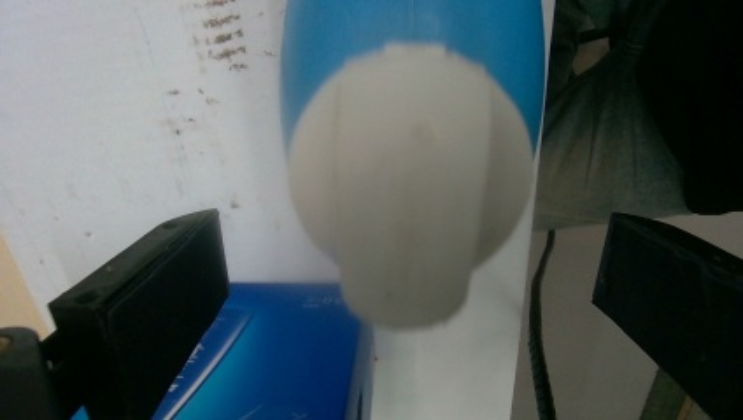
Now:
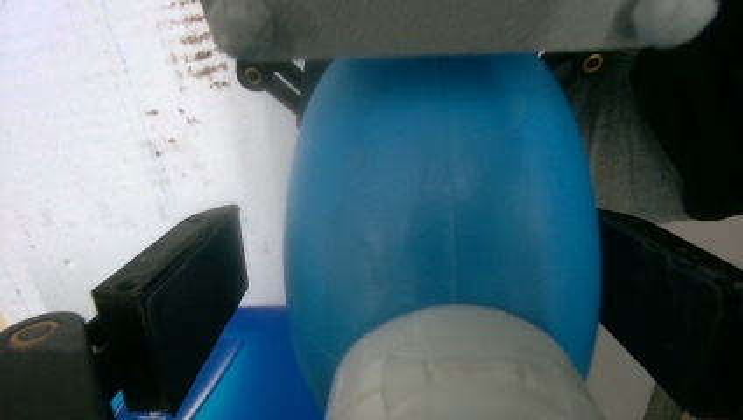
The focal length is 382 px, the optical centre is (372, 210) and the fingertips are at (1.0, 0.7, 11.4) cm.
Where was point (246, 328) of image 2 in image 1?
[254, 301]
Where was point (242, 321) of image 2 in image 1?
[249, 295]
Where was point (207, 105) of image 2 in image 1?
[226, 86]
